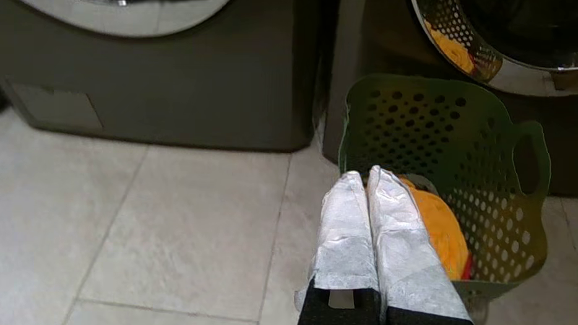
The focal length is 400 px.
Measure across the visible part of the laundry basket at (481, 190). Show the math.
Physical size ≈ 40.0 cm
Edges: (369, 75), (546, 257)
Size in pixels = √((546 - 369)² + (257 - 75)²) = 254 px
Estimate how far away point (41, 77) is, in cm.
78.9
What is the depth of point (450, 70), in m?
0.718
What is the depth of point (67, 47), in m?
0.730
